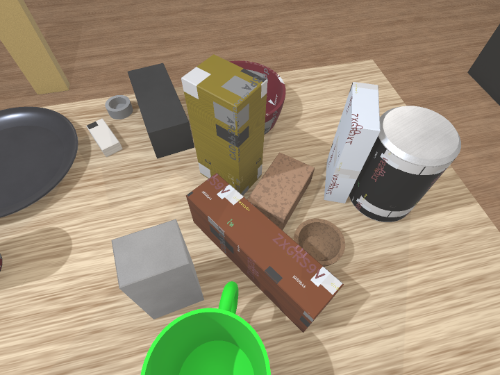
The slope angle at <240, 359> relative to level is 0°.
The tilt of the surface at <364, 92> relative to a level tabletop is 0°.
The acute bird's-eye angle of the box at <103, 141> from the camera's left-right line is 53°.
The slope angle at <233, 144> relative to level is 90°.
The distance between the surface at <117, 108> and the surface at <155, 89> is 8.1 cm.
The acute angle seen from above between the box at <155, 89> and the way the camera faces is 23°.
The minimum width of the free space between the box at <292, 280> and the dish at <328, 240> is 0.8 cm.
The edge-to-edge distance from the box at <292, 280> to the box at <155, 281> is 3.1 cm.
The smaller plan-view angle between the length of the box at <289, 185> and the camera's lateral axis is 60°.
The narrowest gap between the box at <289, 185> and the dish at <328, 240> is 1.5 cm.
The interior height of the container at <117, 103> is 1.1 cm.
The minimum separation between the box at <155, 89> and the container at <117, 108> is 1.0 cm.
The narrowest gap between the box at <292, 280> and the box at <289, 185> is 1.0 cm.
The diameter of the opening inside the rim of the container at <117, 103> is 2.4 cm.
